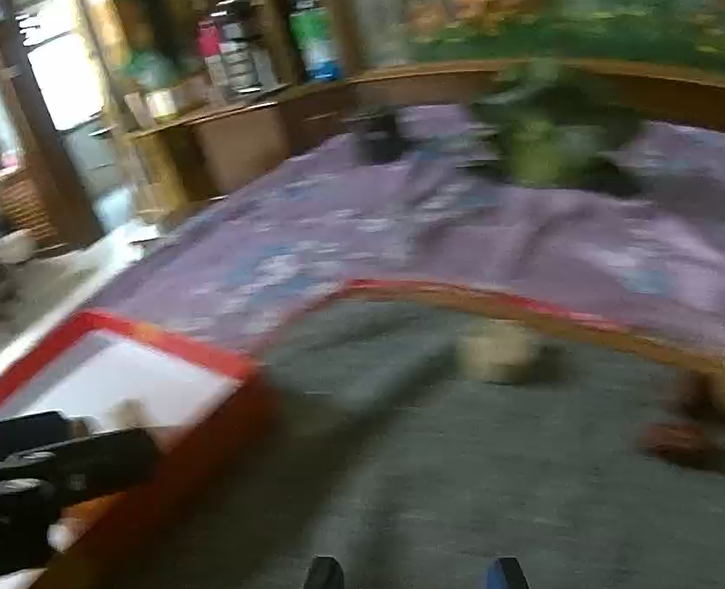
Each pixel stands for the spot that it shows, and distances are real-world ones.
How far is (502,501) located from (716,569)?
90mm

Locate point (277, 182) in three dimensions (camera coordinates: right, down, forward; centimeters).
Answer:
(-10.3, -14.0, 63.4)

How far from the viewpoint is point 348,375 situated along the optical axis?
28.0cm

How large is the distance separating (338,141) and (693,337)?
22.40 inches

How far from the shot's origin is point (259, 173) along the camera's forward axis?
1.775m

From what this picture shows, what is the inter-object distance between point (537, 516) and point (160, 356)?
0.881 ft

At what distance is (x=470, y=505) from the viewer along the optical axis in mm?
194

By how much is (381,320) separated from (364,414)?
0.244 feet

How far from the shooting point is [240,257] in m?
0.477

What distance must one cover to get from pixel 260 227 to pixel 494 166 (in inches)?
9.36

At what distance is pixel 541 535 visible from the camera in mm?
173

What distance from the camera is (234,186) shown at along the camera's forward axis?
1896 millimetres

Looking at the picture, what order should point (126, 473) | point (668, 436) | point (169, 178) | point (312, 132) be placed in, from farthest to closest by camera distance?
point (169, 178), point (312, 132), point (668, 436), point (126, 473)

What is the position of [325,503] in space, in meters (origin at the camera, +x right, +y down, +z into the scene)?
(-0.017, 0.087, 0.210)

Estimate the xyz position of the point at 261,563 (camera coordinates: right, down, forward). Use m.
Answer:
(-0.043, 0.106, 0.191)

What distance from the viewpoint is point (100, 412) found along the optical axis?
31.4cm

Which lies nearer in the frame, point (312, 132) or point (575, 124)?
point (575, 124)

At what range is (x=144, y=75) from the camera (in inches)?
74.05

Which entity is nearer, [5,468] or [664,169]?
[5,468]

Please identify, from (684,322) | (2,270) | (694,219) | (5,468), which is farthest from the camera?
(2,270)

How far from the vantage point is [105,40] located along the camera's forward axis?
6.286 ft

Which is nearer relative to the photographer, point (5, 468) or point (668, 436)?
point (5, 468)

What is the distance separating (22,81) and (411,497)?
4.014 m
